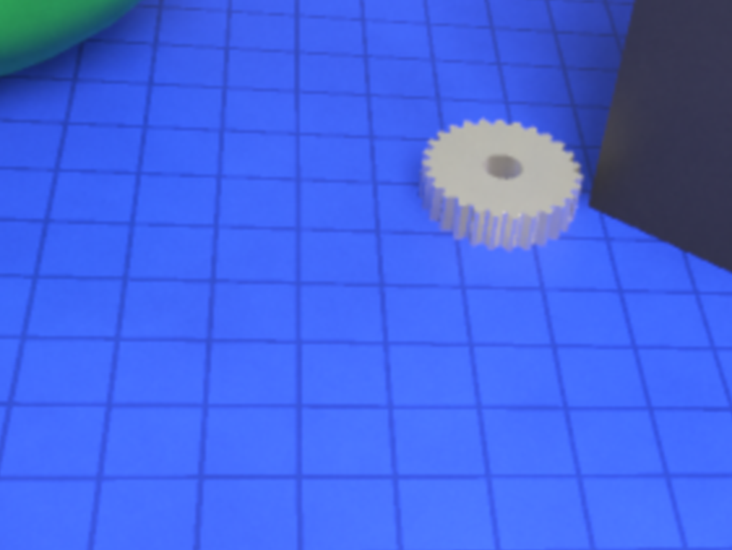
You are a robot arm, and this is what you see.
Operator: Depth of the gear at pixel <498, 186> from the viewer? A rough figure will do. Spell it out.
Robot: three hundred sixteen millimetres
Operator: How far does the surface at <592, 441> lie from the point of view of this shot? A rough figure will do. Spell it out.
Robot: two hundred seventy-four millimetres
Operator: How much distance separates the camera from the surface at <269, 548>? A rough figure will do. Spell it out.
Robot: two hundred fifty millimetres
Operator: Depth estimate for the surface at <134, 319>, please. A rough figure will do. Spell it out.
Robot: two hundred ninety-one millimetres
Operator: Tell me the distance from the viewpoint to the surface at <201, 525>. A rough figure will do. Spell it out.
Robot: two hundred fifty-four millimetres
